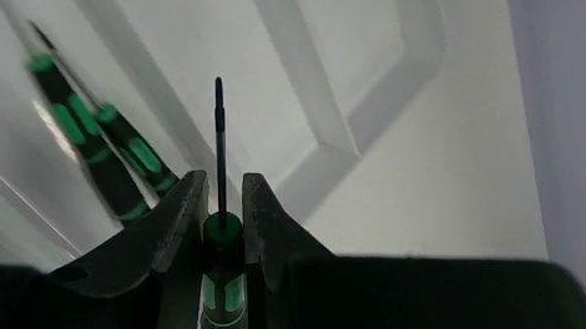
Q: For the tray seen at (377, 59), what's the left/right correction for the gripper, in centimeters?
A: Seen from the wrist camera, the tray seen at (377, 59) is offset from the fingertips by 10.1 cm right.
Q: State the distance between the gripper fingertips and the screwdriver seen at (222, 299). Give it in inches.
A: The separation between the fingertips and the screwdriver seen at (222, 299) measures 1.4 in.
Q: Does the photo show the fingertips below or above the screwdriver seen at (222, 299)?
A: In the photo, the fingertips are above the screwdriver seen at (222, 299).
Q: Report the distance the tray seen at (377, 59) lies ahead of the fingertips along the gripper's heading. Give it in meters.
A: Along where the gripper points, the separation between its tips and the tray seen at (377, 59) is 0.174 m.
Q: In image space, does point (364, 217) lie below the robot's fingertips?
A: Yes.
